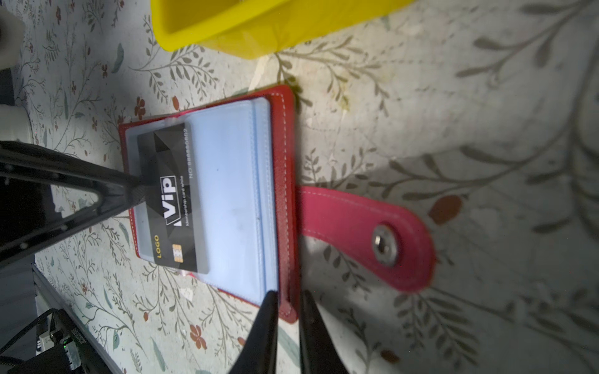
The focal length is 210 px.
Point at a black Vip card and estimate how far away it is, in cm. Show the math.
Pixel: (165, 157)
Endpoints: (163, 128), (176, 267)
Span in pixels = √((176 − 163)² + (267 − 128)²) = 140 px
Actual span ≈ 8.4 cm
Depth = focal length × actual span ÷ span in pixels = 210 × 8.4 ÷ 140 = 12.6 cm
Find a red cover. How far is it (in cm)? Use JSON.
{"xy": [279, 95], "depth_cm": 9.1}
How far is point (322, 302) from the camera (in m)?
0.098
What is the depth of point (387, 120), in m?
0.077
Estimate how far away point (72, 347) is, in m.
0.294
